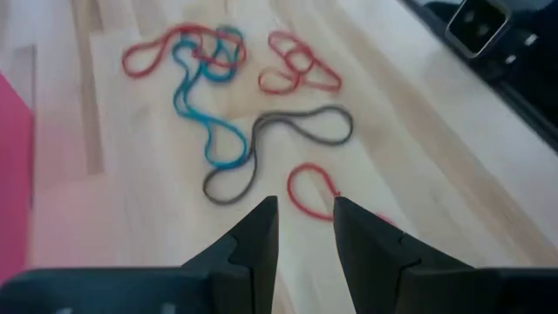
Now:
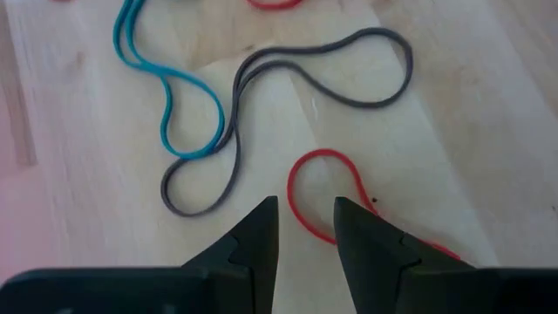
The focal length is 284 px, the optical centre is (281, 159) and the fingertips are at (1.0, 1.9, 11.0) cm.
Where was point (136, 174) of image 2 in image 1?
[183, 178]
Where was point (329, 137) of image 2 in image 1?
[310, 159]
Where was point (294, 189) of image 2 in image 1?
[291, 187]
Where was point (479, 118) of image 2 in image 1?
[391, 151]
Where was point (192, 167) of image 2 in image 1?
[224, 174]
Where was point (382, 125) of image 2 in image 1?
[340, 154]
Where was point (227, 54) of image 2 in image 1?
[247, 113]
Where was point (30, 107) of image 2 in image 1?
[104, 138]
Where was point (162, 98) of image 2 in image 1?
[204, 133]
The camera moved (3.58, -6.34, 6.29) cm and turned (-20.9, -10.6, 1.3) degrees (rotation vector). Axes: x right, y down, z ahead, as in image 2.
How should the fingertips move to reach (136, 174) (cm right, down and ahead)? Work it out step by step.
In image 1: (183, 178)
Lens distortion: small
Without the rotation = (183, 178) rotated by (20.9, 10.6, -1.3) degrees = (236, 75)
Parallax in x = 236 - 136 = 100 px
Pixels from centre = 236 - 281 = -45 px
Depth = (focal length * move right - pixels from centre * move ahead) / parallax = (284 * 3.58 - (-45) * 6.29) / 100 = (1016.72 - (-283.05)) / 100 = 1299.77 / 100 = 13.0 cm
Right of the camera = (x - centre x) * depth / focal length = (136 - 281) * 13.0 / 284 = -6.6 cm
Down from the camera = (y - centre y) * depth / focal length = (174 - 159) * 13.0 / 284 = 0.7 cm
From the fingertips = (right, down, depth) - fingertips = (-6.6, 0.7, 13.0) - (1.0, 1.9, 11.0) = (-7.6, -1.2, 2.0) cm
If I closed now, would that point be between the fingertips? no
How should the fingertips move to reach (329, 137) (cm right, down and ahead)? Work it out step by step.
In image 1: (310, 159)
Lens distortion: small
Without the rotation = (310, 159) rotated by (20.9, 10.6, -1.3) degrees = (368, 47)
Parallax in y = 47 - 137 = -90 px
Pixels from centre = 47 - 159 = -112 px
Depth = (focal length * move down - pixels from centre * move ahead) / parallax = (284 * (-6.34) - (-112) * 6.29) / (-90) = (-1800.56 - (-704.48)) / (-90) = -1096.08 / (-90) = 12.2 cm
Right of the camera = (x - centre x) * depth / focal length = (329 - 281) * 12.2 / 284 = 2.1 cm
Down from the camera = (y - centre y) * depth / focal length = (137 - 159) * 12.2 / 284 = -0.9 cm
From the fingertips = (right, down, depth) - fingertips = (2.1, -0.9, 12.2) - (1.0, 1.9, 11.0) = (1.1, -2.8, 1.2) cm
If I closed now, would that point be between the fingertips? no
